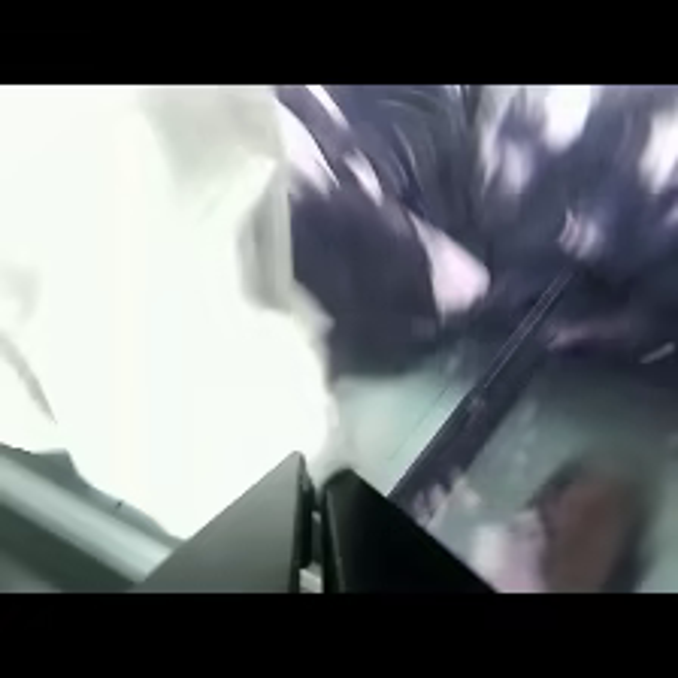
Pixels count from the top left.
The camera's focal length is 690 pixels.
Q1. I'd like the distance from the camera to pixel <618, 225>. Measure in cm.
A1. 16.5

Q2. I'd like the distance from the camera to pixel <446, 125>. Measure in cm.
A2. 17.4

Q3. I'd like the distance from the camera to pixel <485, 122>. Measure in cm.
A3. 16.7

